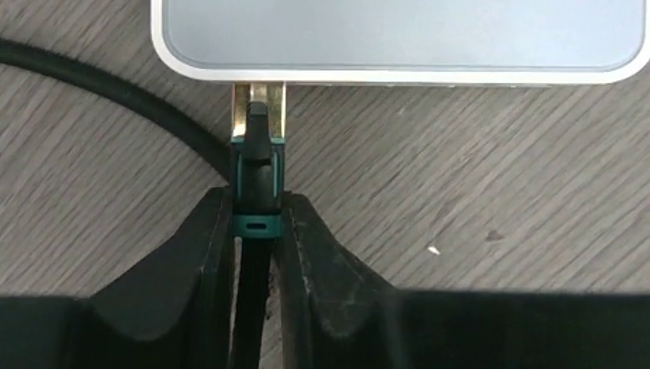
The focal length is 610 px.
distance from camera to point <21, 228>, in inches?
about 6.6 in

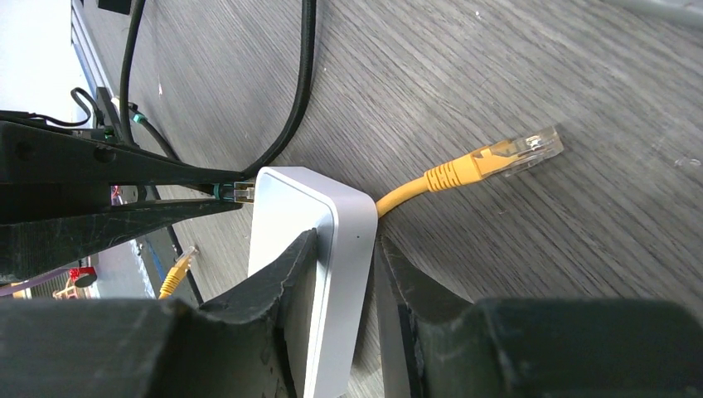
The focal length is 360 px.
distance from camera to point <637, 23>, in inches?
about 3.5 in

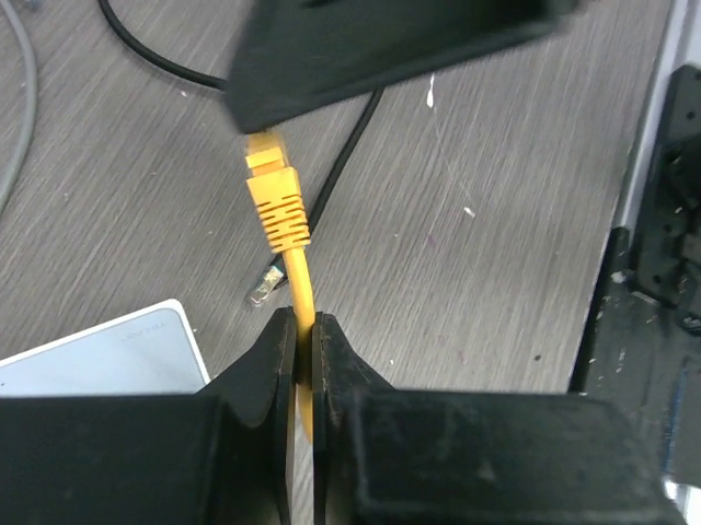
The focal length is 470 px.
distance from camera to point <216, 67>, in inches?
about 11.5 in

